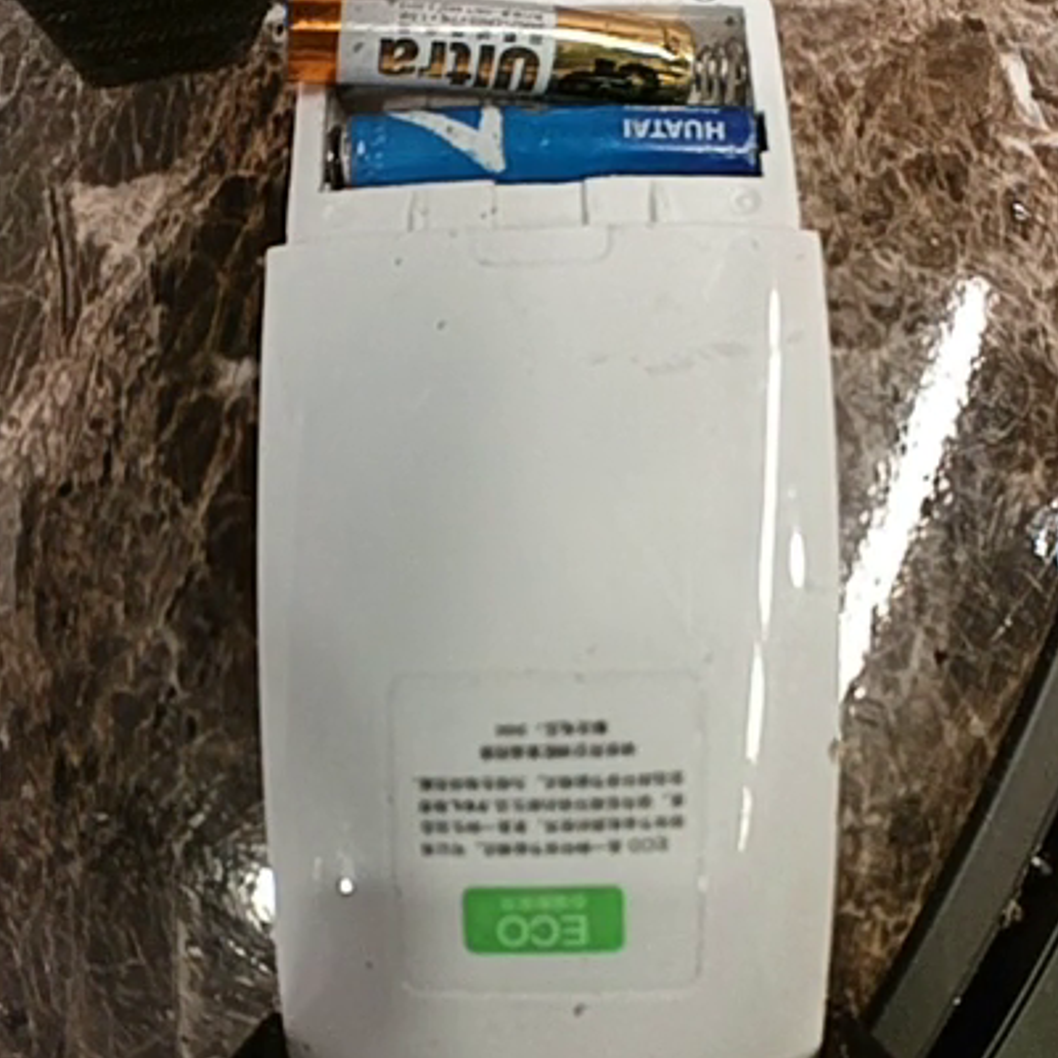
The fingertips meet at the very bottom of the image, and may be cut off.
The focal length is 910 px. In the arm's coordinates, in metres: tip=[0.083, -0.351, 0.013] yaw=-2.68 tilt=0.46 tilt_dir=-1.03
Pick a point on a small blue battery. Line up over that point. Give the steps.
Small blue battery: at (427, 146)
Where the gripper would land: (557, 1055)
Gap right in the image ≈ -0.010 m
Gap up in the image ≈ 0.097 m
Image right, in the arm's axes = (cos(yaw), sin(yaw)) = (cos(-2.68), sin(-2.68)) = (-0.895, -0.445)
Image up, in the arm's axes = (-sin(yaw), cos(yaw)) = (0.445, -0.895)
Move = gap right · image right + gap up · image up = -0.010 · (-0.895, -0.445) + 0.097 · (0.445, -0.895) = (0.052, -0.082) m
Goal = tip + move = (0.083, -0.351) + (0.052, -0.082) = (0.135, -0.433) m
Distance to move = √(0.052² + (-0.082)²) = 0.097 m
Lined up before the move (within 0.02 m)? 0.097 ≥ 0.02, so no
